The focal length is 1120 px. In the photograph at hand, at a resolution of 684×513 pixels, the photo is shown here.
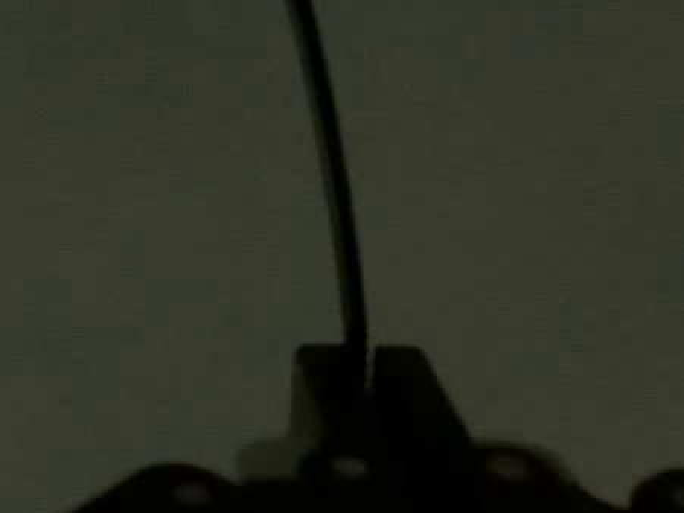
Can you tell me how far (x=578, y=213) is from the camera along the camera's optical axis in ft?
0.73

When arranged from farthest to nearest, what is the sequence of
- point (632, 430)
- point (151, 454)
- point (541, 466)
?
point (632, 430) > point (151, 454) > point (541, 466)

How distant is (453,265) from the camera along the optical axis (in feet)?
0.71

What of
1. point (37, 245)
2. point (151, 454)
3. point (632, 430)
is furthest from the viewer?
point (632, 430)

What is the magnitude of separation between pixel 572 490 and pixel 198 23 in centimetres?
10.1

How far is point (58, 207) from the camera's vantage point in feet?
0.63

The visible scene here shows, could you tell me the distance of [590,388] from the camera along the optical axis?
23.5cm

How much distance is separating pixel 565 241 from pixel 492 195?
1.8 cm

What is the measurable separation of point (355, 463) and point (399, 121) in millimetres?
90

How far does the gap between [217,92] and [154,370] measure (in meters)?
0.05

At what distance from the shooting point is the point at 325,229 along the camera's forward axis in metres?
0.21

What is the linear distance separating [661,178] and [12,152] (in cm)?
12.1

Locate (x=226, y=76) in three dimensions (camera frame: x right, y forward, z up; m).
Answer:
(-0.020, 0.194, 0.031)

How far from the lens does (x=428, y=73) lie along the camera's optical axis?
0.20 metres

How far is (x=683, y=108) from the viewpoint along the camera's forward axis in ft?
0.72

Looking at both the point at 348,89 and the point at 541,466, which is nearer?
the point at 541,466

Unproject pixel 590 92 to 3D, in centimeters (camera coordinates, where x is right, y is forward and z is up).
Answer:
(4.4, 21.3, 3.0)

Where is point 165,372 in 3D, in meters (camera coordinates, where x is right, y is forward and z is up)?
(-0.033, 0.209, -0.022)

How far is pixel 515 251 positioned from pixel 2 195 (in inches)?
3.82

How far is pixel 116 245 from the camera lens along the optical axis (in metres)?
0.20

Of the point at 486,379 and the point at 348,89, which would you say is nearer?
the point at 348,89

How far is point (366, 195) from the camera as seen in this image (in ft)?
0.68

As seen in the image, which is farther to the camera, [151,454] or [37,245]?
[151,454]
